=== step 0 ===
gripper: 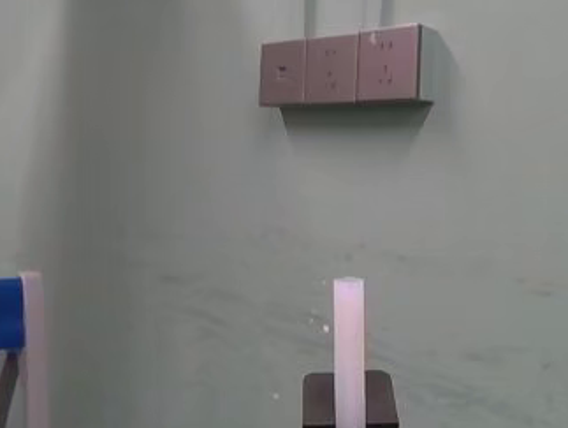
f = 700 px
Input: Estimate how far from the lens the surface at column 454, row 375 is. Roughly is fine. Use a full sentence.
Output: The range from the camera to the surface at column 454, row 375 is 78cm.
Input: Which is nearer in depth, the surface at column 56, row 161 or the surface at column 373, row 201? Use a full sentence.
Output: Comparing the surface at column 56, row 161 and the surface at column 373, row 201, the smaller distance from the camera belongs to the surface at column 373, row 201.
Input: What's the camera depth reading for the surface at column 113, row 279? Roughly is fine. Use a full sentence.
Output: From the viewpoint of this photo, the surface at column 113, row 279 is 127cm away.
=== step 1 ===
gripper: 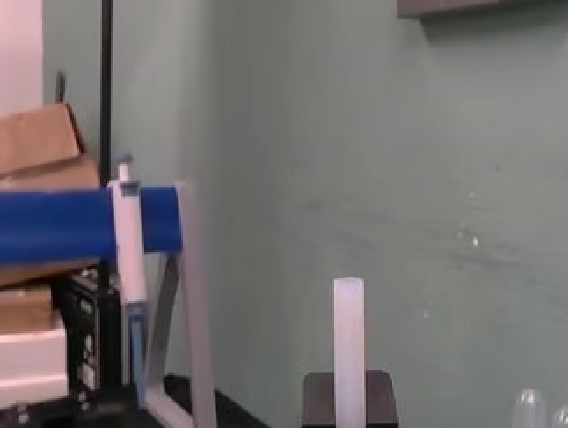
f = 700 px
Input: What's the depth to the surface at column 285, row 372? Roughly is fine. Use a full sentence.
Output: From where the picture was taken, the surface at column 285, row 372 is about 126cm away.
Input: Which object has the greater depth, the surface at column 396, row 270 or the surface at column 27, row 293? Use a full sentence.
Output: Of the surface at column 396, row 270 and the surface at column 27, row 293, the more remote from the camera is the surface at column 27, row 293.
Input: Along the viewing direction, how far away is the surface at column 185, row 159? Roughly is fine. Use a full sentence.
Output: The surface at column 185, row 159 sits 155cm from the camera.
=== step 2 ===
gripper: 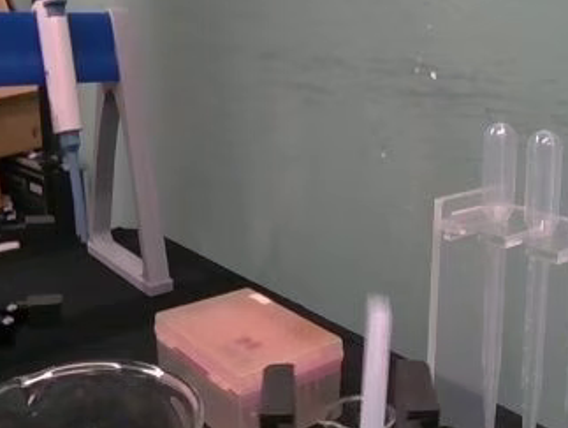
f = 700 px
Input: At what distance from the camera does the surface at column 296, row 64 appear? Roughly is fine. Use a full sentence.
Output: The camera is separated from the surface at column 296, row 64 by 102cm.
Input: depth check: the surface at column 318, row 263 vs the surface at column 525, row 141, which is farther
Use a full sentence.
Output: Measured from the camera, the farther of the surface at column 318, row 263 and the surface at column 525, row 141 is the surface at column 318, row 263.
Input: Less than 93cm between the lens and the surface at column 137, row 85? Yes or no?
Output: yes
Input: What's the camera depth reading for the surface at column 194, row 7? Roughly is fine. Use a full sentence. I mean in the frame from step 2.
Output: Looking through the camera, the surface at column 194, row 7 is about 122cm away.
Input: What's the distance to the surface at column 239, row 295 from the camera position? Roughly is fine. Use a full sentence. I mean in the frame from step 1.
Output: The depth of the surface at column 239, row 295 is 139cm.
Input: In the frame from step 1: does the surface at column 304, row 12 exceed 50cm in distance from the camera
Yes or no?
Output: yes
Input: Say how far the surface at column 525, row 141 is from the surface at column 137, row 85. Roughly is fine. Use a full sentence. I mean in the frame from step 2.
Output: Going straight from the surface at column 525, row 141 to the surface at column 137, row 85 covers 41cm.
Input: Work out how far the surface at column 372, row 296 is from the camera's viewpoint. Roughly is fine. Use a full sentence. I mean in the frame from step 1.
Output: Looking through the camera, the surface at column 372, row 296 is about 105cm away.
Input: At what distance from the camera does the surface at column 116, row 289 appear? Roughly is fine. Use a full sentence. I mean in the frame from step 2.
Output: The camera depth at the surface at column 116, row 289 is 69cm.
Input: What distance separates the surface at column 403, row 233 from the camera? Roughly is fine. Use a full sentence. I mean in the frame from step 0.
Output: The range from the camera to the surface at column 403, row 233 is 82cm.
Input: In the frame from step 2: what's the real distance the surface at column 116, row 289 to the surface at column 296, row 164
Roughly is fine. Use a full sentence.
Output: The real-world distance between the surface at column 116, row 289 and the surface at column 296, row 164 is approximately 44cm.
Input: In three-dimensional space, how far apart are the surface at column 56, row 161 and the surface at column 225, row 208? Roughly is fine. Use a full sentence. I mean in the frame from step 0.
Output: The 3D distance between the surface at column 56, row 161 and the surface at column 225, row 208 comes to 54cm.
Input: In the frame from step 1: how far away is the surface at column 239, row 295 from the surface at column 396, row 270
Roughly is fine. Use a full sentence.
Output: The actual distance between the surface at column 396, row 270 and the surface at column 239, row 295 is close to 47cm.
